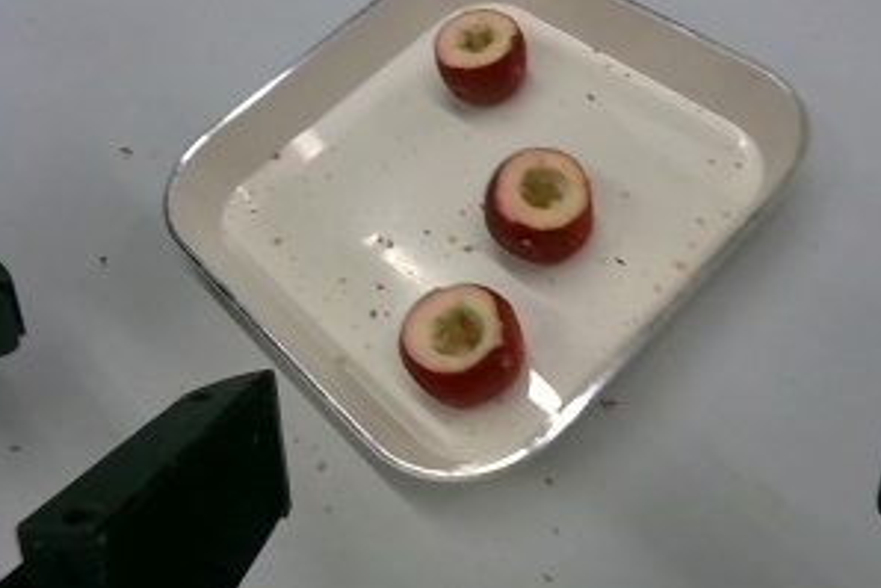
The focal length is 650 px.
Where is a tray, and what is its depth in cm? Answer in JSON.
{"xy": [326, 193], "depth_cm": 20.6}
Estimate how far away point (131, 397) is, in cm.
18.8
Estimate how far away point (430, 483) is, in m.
0.164
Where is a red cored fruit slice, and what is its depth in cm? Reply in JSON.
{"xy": [459, 326], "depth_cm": 16.2}
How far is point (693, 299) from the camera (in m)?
0.176
